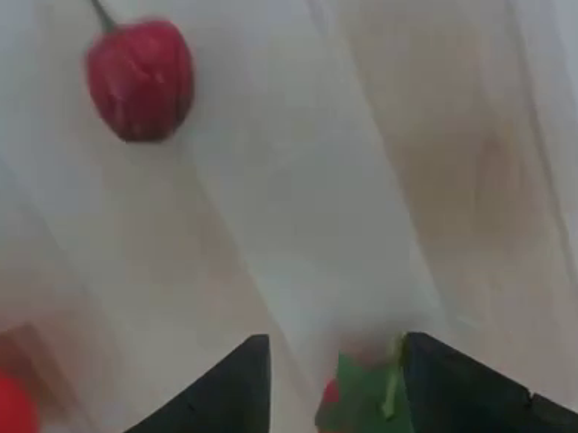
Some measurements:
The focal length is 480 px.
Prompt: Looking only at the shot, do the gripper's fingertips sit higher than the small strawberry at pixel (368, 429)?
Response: Yes

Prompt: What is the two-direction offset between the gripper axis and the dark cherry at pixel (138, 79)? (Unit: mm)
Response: Left: 41 millimetres, then up: 57 millimetres

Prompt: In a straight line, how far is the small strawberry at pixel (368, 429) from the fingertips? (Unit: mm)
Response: About 24 millimetres

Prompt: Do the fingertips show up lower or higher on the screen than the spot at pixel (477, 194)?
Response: Lower

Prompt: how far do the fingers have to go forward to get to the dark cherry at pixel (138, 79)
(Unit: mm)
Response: About 6 millimetres

